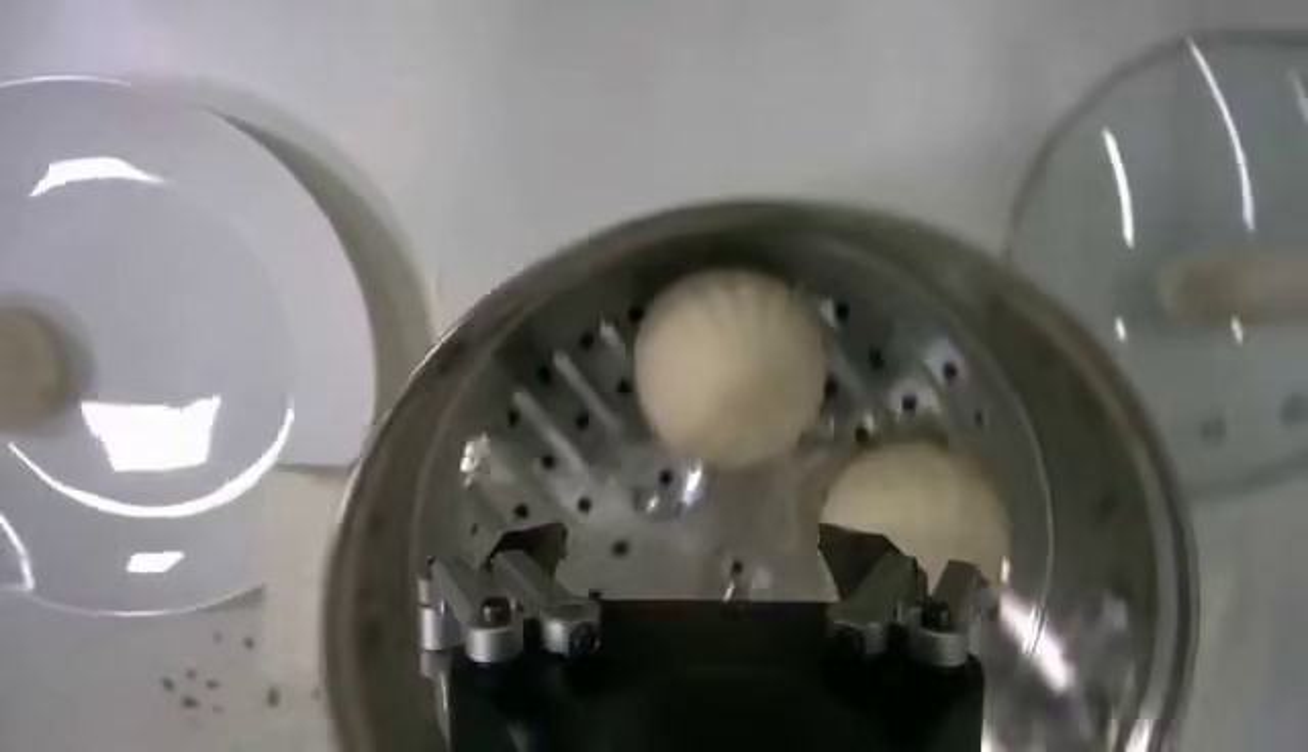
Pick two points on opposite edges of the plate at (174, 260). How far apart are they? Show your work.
Physical span ≈ 31.3 cm
Opposite edges: (188, 107), (188, 607)
Span in the image = 607 - 107 = 500 px
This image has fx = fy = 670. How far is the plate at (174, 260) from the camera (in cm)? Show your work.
Distance from the camera = focal length · physical span / span in the image = 670 · 31.3 / 500 = 41.9 cm
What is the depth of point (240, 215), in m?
0.398
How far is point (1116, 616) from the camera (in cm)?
25.9
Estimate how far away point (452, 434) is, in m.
0.282
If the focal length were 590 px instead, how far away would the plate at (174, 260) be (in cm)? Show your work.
Distance from the camera = focal length · physical span / span in the image = 590 · 31.3 / 500 = 36.9 cm
